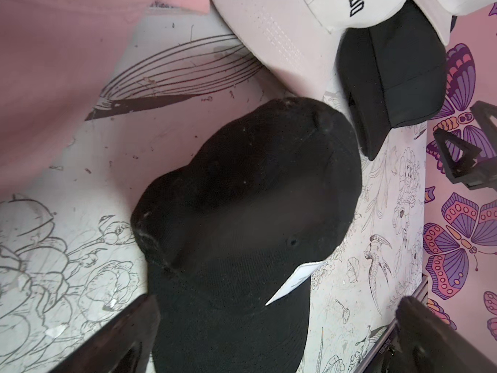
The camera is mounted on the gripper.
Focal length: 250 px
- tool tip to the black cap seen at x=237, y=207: 1.9 inches
